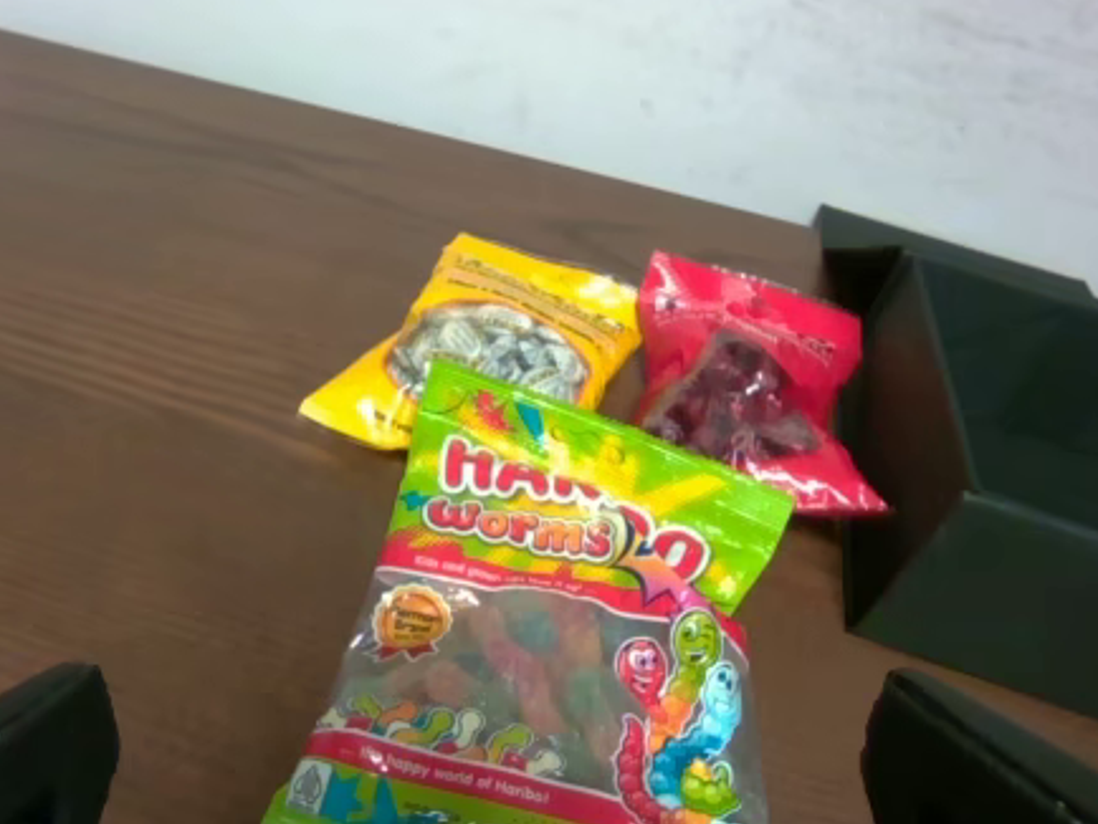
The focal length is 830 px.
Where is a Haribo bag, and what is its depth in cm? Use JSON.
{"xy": [537, 739], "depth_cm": 23.4}
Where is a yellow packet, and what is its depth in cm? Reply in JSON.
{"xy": [519, 317], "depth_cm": 37.3}
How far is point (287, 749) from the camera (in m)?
0.240
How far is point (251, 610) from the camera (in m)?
0.273
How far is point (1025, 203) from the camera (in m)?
0.591
